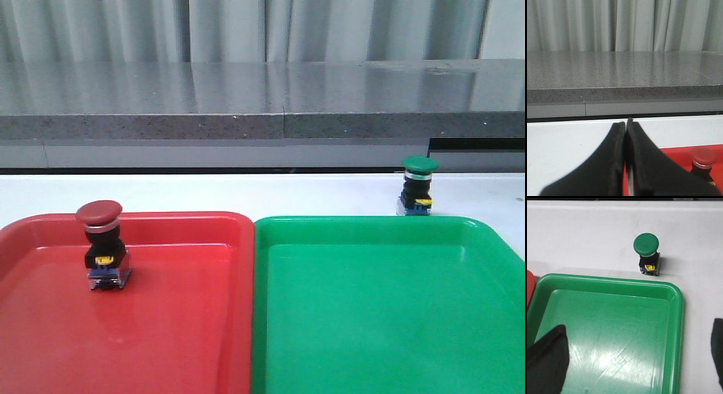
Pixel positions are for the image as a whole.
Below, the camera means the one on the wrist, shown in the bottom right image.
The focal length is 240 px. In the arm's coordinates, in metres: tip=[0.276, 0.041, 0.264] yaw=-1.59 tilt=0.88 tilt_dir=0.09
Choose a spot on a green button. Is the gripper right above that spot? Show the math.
Green button: at (648, 254)
Spot straight below the gripper: (667, 384)
Offset right in the picture ≈ -0.013 m
Offset up in the picture ≈ 0.167 m
Picture right, in the arm's axes = (cos(yaw), sin(yaw)) = (cos(-1.59), sin(-1.59)) = (-0.019, -1.000)
Picture up, in the arm's axes = (-sin(yaw), cos(yaw)) = (1.000, -0.019)
Move = offset right × picture right + offset up × picture up = -0.013 × (-0.019, -1.000) + 0.167 × (1.000, -0.019) = (0.167, 0.010) m
Target = tip + move = (0.276, 0.041) + (0.167, 0.010) = (0.443, 0.051) m
Distance to move = √(0.167² + 0.010²) = 0.167 m
Lined up (within 0.02 m)? 0.167 ≥ 0.02, so no
